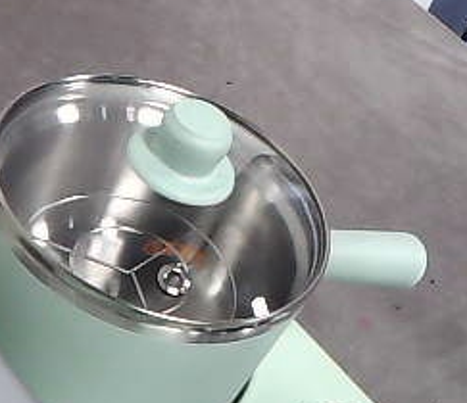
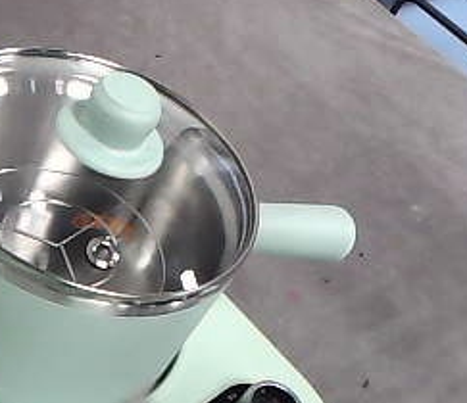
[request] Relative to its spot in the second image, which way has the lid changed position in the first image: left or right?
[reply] right
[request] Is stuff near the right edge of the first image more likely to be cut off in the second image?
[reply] no
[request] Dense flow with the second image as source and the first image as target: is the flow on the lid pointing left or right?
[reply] right
